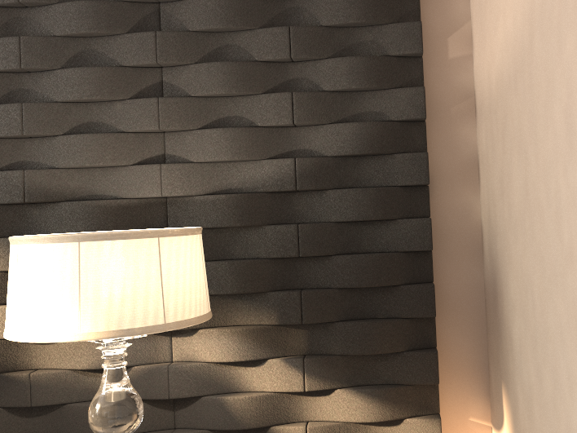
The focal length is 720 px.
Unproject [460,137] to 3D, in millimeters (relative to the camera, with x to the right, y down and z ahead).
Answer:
(534, -247, 2192)

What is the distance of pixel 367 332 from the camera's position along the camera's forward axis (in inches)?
84.3

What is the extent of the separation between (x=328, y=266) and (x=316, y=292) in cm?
8

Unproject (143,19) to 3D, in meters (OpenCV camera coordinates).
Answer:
(-0.43, -0.60, 2.27)

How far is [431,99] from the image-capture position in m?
2.20

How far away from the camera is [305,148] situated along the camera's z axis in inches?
86.9

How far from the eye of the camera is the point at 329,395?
7.19ft

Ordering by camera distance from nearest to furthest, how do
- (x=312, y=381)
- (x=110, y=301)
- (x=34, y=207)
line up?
(x=110, y=301) < (x=312, y=381) < (x=34, y=207)

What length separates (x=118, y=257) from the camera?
165 cm

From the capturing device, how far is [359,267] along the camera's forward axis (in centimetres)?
214

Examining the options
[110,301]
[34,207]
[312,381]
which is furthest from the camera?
[34,207]

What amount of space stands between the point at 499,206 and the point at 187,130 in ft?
3.28

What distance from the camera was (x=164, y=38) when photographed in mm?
2224

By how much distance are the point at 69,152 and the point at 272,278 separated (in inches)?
27.9

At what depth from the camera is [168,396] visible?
2226 mm

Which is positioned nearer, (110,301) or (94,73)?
(110,301)

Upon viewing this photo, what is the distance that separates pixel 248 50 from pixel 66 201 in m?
0.70

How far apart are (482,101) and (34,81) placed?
4.43ft

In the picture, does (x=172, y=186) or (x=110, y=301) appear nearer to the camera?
(x=110, y=301)

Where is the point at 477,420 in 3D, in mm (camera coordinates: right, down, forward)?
(582, 635, 2192)

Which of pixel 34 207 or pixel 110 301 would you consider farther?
pixel 34 207

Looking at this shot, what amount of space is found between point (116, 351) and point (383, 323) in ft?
2.47

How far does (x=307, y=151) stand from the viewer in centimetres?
221
